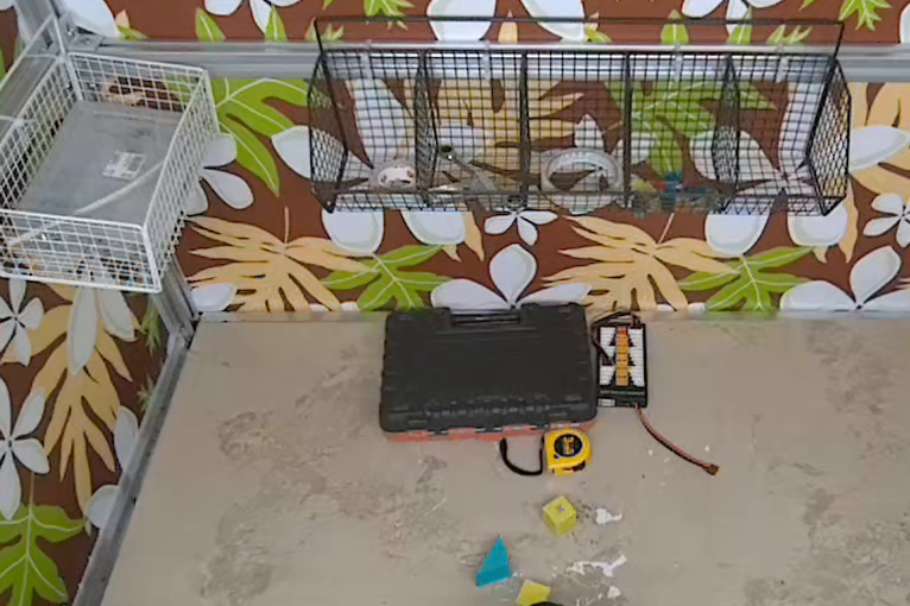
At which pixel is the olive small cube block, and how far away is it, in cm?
(561, 515), 99.5 cm
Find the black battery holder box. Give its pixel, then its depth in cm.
(621, 348), 117.8 cm
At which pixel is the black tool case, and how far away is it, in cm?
(490, 368), 113.7 cm
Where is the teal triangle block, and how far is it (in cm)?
(497, 566), 98.1 cm
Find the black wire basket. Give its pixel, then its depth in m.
(529, 113), 0.983 m
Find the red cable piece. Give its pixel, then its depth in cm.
(663, 443), 109.3 cm
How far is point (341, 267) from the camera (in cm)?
120.3
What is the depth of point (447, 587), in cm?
97.1
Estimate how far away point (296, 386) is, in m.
1.167
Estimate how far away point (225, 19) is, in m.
0.928
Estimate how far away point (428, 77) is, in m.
0.948
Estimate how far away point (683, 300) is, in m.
1.251
